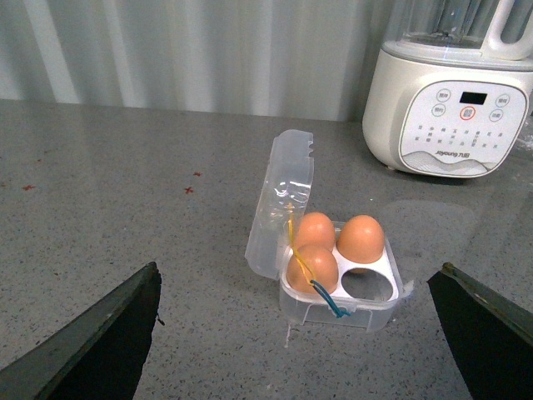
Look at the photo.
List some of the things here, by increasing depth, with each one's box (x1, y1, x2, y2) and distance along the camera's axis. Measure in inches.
brown egg: [286, 244, 339, 294]; 10.2 in
clear plastic egg carton: [245, 130, 403, 332]; 11.5 in
brown egg: [336, 215, 385, 264]; 11.5 in
brown egg: [294, 212, 336, 251]; 11.7 in
white blender: [362, 0, 533, 178]; 16.5 in

